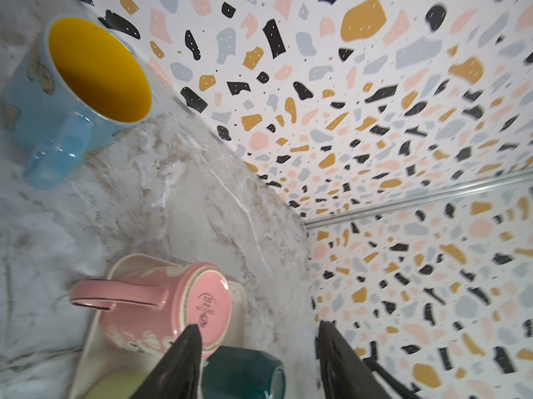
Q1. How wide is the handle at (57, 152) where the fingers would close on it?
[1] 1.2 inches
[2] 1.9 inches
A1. 1

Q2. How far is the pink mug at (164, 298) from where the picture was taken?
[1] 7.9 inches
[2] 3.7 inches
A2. 1

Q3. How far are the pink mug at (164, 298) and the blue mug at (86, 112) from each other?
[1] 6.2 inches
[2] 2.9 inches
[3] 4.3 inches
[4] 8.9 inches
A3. 1

